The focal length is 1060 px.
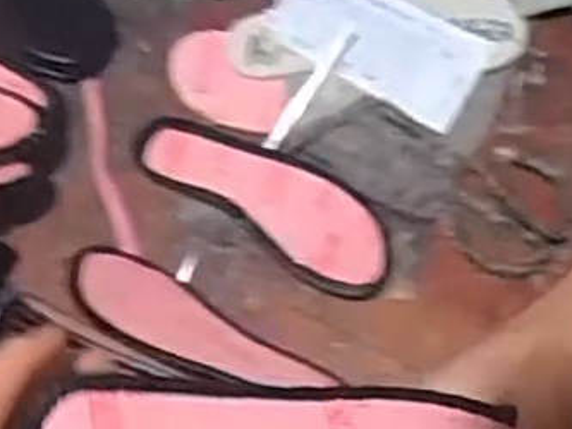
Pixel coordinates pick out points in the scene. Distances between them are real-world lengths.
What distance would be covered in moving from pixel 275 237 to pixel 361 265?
0.07 metres

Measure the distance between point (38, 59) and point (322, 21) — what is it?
0.24 m

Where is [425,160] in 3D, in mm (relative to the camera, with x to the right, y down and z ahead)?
(110, -43, 842)

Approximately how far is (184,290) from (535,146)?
0.30m

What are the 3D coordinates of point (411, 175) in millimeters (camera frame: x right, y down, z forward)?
(99, -31, 837)

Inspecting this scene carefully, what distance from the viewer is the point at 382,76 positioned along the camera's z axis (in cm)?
86.0

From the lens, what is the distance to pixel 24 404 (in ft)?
1.06

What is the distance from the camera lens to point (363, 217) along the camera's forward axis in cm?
81.7

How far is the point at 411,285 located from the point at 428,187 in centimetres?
8.0

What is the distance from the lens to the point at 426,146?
2.766 ft

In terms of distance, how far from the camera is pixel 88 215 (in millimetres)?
842

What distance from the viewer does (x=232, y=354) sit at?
0.77 meters

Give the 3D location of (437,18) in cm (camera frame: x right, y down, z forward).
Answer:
(12.4, -16.2, 86.9)

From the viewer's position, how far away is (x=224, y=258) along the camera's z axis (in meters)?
0.82

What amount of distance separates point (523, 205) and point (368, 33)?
0.19 m

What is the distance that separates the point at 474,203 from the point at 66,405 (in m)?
0.55

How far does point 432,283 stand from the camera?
31.88 inches

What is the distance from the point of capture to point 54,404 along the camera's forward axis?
0.33 metres
